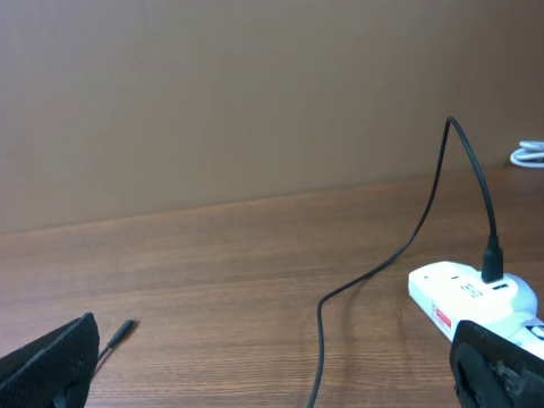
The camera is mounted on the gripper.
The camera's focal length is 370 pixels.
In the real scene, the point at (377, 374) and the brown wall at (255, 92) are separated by 42.5 centimeters, point to point.
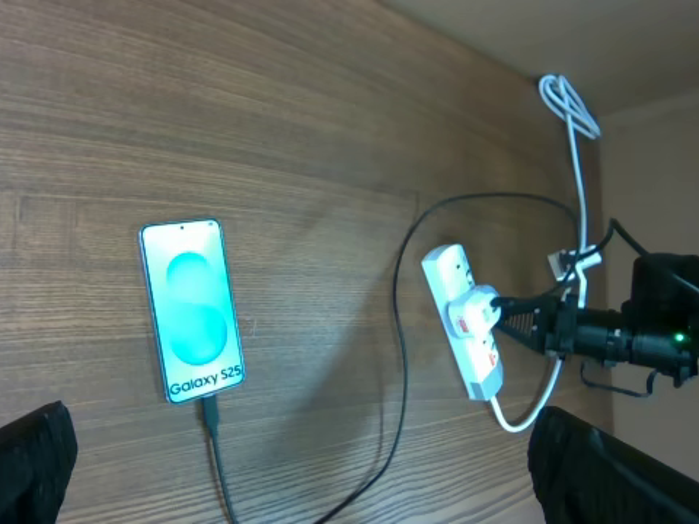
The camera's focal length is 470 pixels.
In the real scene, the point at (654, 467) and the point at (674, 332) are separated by 52.4 centimeters, point to point.
